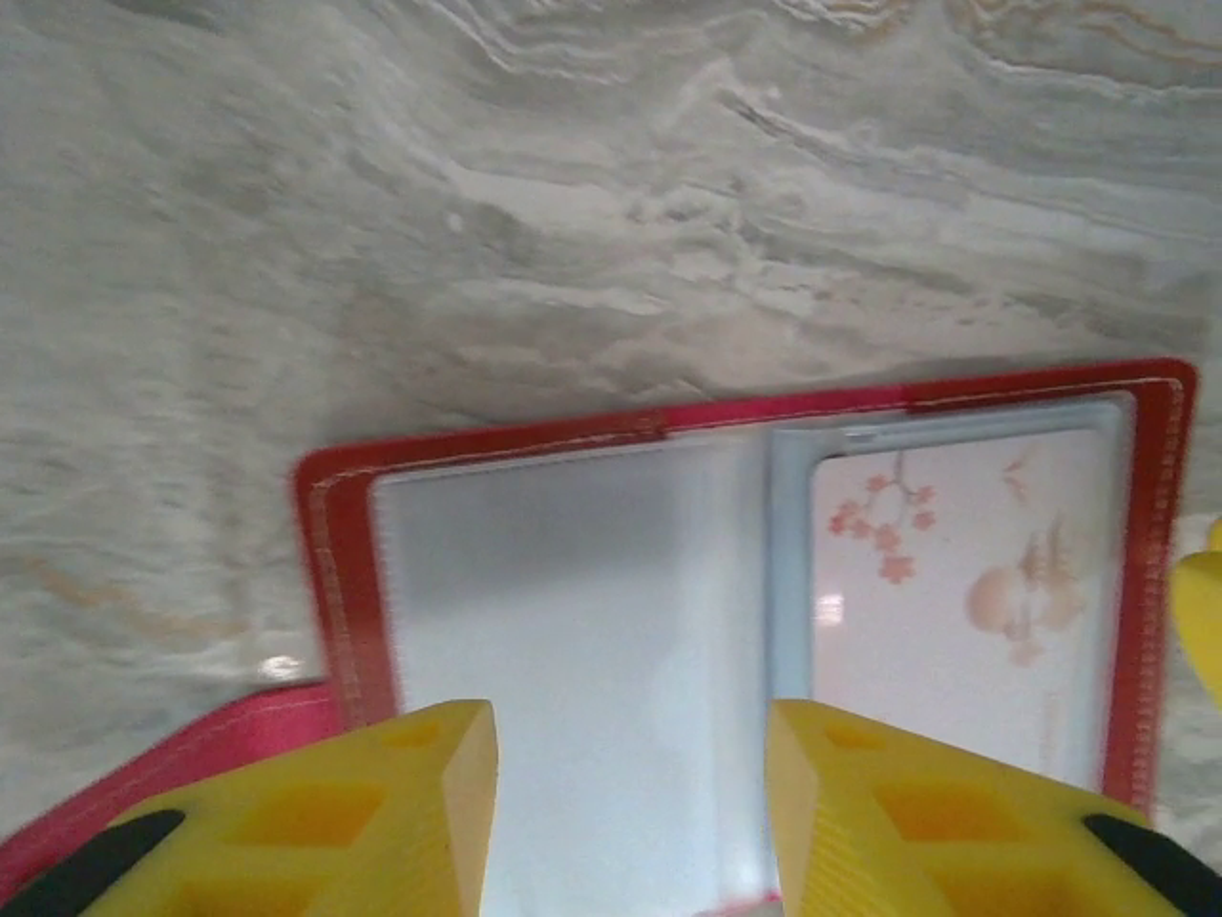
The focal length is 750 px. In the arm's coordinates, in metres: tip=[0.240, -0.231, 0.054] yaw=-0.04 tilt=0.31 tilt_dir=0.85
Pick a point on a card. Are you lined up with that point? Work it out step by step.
Card: pixel (965, 572)
Spot straight below the gripper: (586, 613)
Offset right in the picture ≈ 0.070 m
Offset up in the picture ≈ 0.005 m
Picture right, in the arm's axes = (cos(yaw), sin(yaw)) = (cos(-0.04), sin(-0.04)) = (0.999, -0.040)
Picture up, in the arm's axes = (-sin(yaw), cos(yaw)) = (0.040, 0.999)
Move = offset right × picture right + offset up × picture up = 0.070 × (0.999, -0.040) + 0.005 × (0.040, 0.999) = (0.070, 0.002) m
Goal = tip + move = (0.240, -0.231) + (0.070, 0.002) = (0.310, -0.229) m
Length of the move = √(0.070² + 0.002²) = 0.070 m
Lined up (within 0.02 m)? 0.070 ≥ 0.02, so no
